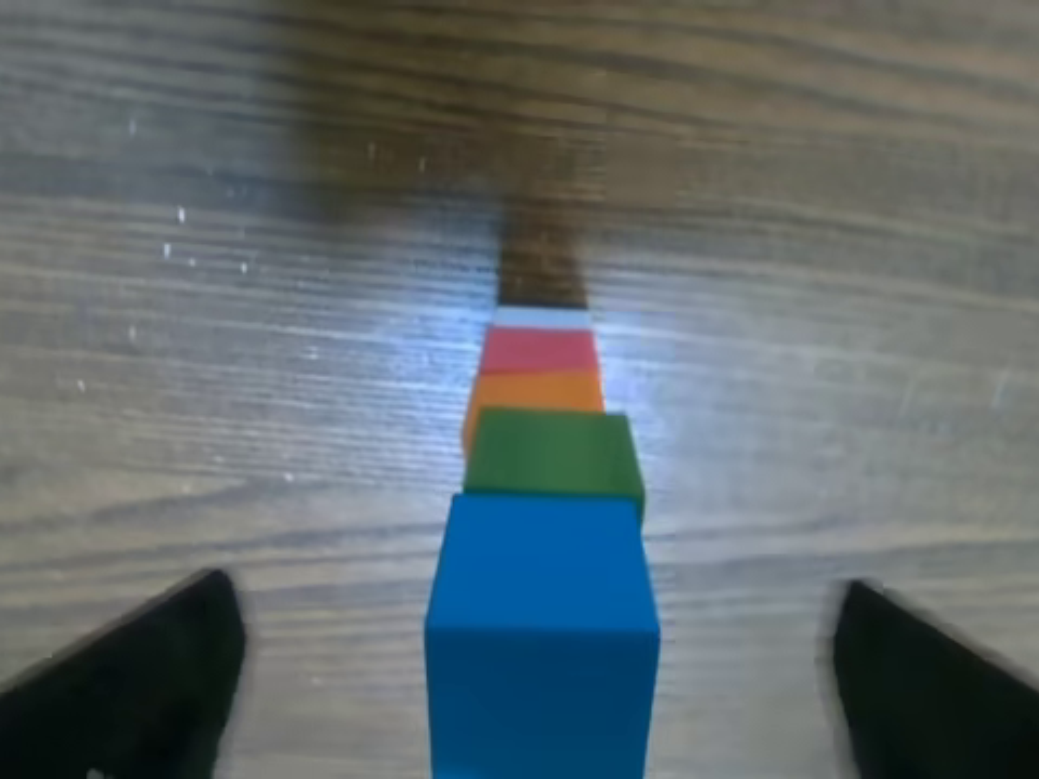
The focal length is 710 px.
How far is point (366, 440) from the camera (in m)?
0.213
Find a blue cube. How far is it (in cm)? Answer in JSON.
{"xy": [544, 635], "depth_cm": 8.1}
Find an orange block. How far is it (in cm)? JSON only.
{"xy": [568, 390], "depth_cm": 13.9}
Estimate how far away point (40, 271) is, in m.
0.193
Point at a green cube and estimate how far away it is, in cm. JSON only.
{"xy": [544, 453], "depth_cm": 11.5}
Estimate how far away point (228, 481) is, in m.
0.219
